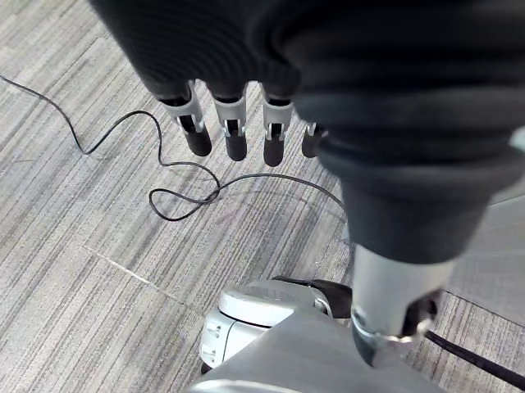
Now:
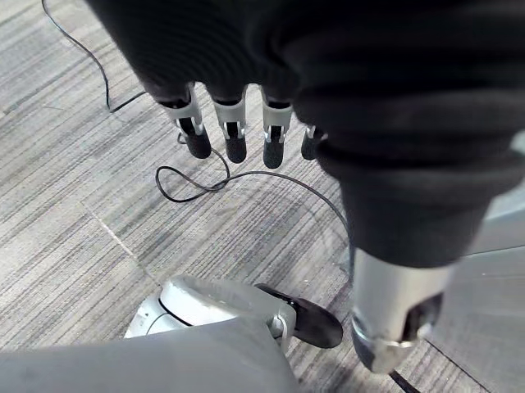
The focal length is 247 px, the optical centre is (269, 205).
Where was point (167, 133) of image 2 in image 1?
[146, 156]
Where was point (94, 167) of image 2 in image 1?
[85, 209]
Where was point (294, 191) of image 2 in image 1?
[282, 185]
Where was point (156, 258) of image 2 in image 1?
[172, 279]
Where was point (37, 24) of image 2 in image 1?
out of view
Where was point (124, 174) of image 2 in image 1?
[116, 208]
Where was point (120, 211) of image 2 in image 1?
[124, 245]
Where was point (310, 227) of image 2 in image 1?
[307, 212]
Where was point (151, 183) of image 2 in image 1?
[145, 210]
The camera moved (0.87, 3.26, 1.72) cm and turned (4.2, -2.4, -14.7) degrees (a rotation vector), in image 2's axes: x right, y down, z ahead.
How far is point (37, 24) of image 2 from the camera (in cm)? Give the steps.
Match in image 1: out of view, so can't triangulate
Depth by eye: about 65.7 cm
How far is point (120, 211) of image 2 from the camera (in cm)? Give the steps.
Match in image 1: (124, 245)
Lens distortion: small
With the camera's turn undone = (124, 245) rotated by (-4.2, 2.4, 14.7) degrees = (129, 226)
Shift in y = 226 - 211 = 15 px
Pixels from centre = 226 - 205 = 21 px
Depth = (focal length * move down - pixels from centre * move ahead) / shift = (247 * 3.26 - 21 * 1.72) / 15 = (805.22 - 36.12) / 15 = 769.1 / 15 = 51.3 cm
